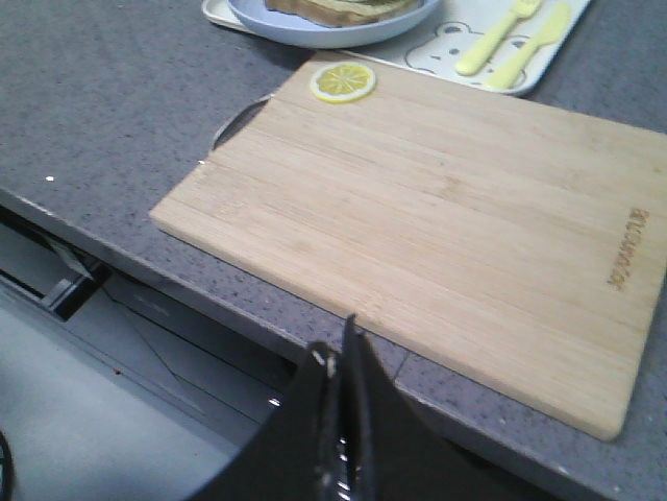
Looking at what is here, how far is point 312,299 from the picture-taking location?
1.095 feet

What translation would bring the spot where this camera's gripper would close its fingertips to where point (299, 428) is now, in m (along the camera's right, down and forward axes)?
(-0.008, -0.003, -0.038)

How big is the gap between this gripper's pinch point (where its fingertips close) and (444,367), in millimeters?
204

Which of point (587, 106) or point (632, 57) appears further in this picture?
point (632, 57)

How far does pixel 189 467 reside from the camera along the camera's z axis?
1.05 meters

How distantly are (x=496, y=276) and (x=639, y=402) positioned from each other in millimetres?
100

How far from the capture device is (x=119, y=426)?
1114 mm

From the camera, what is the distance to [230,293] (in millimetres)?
348

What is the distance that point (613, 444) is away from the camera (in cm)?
26.8

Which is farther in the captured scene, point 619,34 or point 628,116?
point 619,34

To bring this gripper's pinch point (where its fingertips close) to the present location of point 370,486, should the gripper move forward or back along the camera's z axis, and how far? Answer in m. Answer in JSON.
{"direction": "back", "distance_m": 0.053}

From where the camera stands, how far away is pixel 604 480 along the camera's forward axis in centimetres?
25.8

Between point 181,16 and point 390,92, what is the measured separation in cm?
29.7

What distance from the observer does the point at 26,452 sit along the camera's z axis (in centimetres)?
109.9

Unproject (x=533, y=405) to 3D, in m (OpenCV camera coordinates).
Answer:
(0.110, 0.091, 0.281)

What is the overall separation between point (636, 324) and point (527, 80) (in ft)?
0.80

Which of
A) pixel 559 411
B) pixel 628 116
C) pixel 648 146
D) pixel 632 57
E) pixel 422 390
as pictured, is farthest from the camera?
pixel 632 57

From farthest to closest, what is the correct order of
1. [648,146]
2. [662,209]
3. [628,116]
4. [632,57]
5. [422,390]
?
[632,57], [628,116], [648,146], [662,209], [422,390]

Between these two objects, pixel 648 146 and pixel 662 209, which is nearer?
pixel 662 209

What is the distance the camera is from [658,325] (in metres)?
0.31

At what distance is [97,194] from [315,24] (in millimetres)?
268

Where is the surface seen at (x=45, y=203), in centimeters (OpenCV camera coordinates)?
(-23.2, -2.9, 42.1)

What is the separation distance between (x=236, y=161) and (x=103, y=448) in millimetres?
936

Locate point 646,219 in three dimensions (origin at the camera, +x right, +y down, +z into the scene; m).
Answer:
(0.205, -0.012, 0.335)

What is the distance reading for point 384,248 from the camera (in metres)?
0.34

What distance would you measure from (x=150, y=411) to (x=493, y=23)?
1.02 metres

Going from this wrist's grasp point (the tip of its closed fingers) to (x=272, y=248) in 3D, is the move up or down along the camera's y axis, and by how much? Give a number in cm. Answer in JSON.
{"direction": "up", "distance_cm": 2.5}
